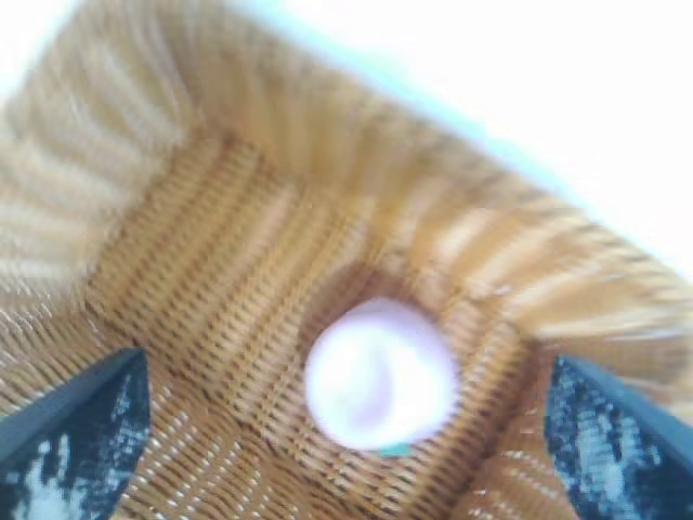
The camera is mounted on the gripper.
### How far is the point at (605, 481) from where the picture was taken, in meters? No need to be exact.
About 0.10 meters.

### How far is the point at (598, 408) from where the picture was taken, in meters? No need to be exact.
About 0.10 meters.

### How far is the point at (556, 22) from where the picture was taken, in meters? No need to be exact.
About 0.27 meters.

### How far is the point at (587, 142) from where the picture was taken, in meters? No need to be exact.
About 0.26 meters.

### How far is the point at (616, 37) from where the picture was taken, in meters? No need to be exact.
About 0.27 meters.

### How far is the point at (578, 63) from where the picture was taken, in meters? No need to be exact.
About 0.27 meters.

